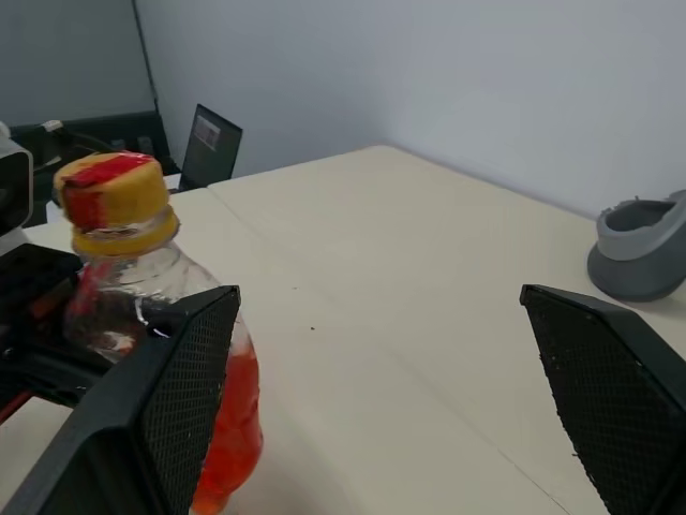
**Question:** Compared with the surface at (311, 322), is the surface at (429, 160) farther from the camera?
[A] No [B] Yes
**Answer:** B

**Question:** Compute the norm of the vector from the surface at (311, 322) to the surface at (491, 414).
[A] 17.4 centimeters [B] 37.5 centimeters [C] 81.0 centimeters
**Answer:** A

**Question:** How long would a straight line from the surface at (563, 370) to the surface at (573, 416) be?
**Answer:** 0.9 centimeters

**Question:** Camera distance of the surface at (573, 416)?
[A] 2.2 centimeters [B] 8.2 centimeters [C] 3.4 centimeters [D] 5.3 centimeters
**Answer:** B

**Question:** Is the surface at (189, 446) farther from the camera than the surface at (83, 186)?
[A] Yes [B] No
**Answer:** B

